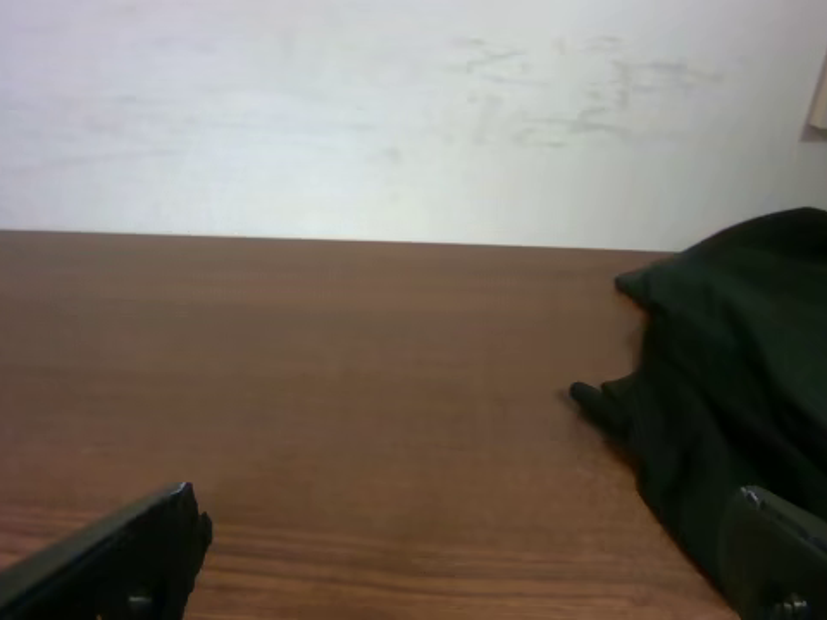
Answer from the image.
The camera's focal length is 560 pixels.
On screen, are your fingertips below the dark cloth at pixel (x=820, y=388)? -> Yes.
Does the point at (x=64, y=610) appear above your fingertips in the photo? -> No.
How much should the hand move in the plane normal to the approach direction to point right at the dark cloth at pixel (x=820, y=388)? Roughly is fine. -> Right by 9 inches; down by 5 inches.
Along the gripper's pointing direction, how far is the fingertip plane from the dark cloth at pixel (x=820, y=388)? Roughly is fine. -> Approximately 10 inches.
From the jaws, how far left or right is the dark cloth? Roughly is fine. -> Right by 9 inches.
